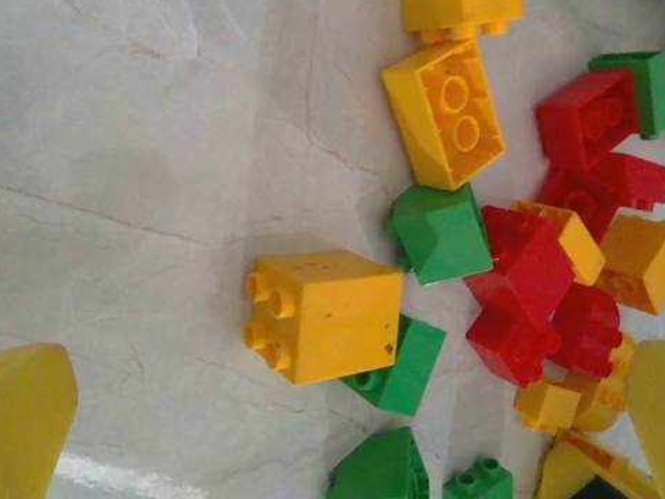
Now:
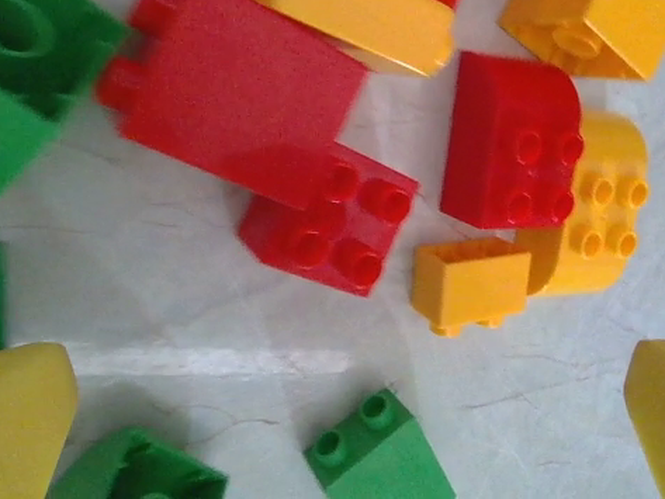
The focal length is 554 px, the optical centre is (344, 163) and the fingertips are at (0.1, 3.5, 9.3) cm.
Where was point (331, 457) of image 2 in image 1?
[467, 487]
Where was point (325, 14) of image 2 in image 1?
[571, 249]
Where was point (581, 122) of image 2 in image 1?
[619, 328]
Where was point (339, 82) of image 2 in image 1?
[565, 280]
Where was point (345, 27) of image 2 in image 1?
[575, 256]
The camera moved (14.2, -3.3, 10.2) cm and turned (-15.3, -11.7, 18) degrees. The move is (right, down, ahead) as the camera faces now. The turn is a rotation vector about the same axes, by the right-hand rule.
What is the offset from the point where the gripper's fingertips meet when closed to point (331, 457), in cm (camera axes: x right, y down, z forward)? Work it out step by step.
Match in image 1: (467, 487)
Lens distortion: small
Without the rotation = (467, 487) rotated by (15.3, 11.7, -18) degrees = (645, 263)
Shift in x = 645 - 331 = 314 px
Pixels from centre = 645 - 344 = 301 px
Depth = (focal length × move right - pixels from centre × move ahead) / shift = (554 × 14.2 - 301 × 10.2) / 314 = (7866.8 - 3070.2) / 314 = 4796.6 / 314 = 15.3 cm
Right of the camera = (x - centre x) × depth / focal length = (331 - 344) × 15.3 / 554 = -0.4 cm
Down from the camera = (y - centre y) × depth / focal length = (457 - 163) × 15.3 / 554 = 8.1 cm
Offset = (right, down, depth) - fingertips = (-0.4, 8.1, 15.3) - (0.1, 3.5, 9.3) = (-0.5, 4.6, 6.0) cm
Would closing now pinch that exact spot? no
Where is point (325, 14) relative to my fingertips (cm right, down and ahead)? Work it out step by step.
Match in image 1: (571, 249)
Lens distortion: small
Without the rotation = (571, 249) rotated by (15.3, 11.7, -18) degrees = (714, 0)
Shift in x = 714 - 325 = 389 px
Pixels from centre = 714 - 344 = 370 px
Depth = (focal length × move right - pixels from centre × move ahead) / shift = (554 × 14.2 - 370 × 10.2) / 389 = (7866.8 - 3774) / 389 = 4092.8 / 389 = 10.5 cm
Right of the camera = (x - centre x) × depth / focal length = (325 - 344) × 10.5 / 554 = -0.4 cm
Down from the camera = (y - centre y) × depth / focal length = (14 - 163) × 10.5 / 554 = -2.8 cm
Offset = (right, down, depth) - fingertips = (-0.4, -2.8, 10.5) - (0.1, 3.5, 9.3) = (-0.5, -6.3, 1.2) cm
Would closing now pinch that exact spot? no
